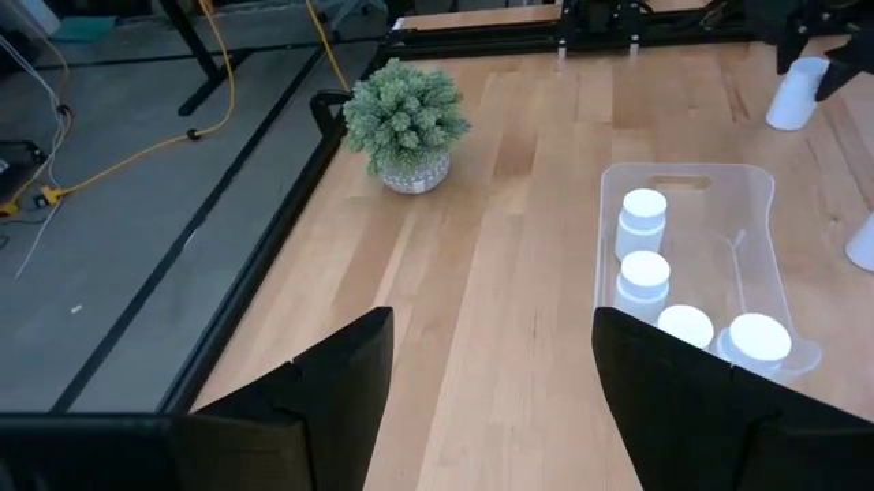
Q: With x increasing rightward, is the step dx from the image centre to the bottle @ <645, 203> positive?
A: Yes
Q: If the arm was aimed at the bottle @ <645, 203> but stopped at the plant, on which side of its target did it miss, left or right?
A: Left
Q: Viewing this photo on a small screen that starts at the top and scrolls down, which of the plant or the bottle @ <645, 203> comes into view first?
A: The plant
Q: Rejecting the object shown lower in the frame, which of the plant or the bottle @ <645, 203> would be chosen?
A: The plant
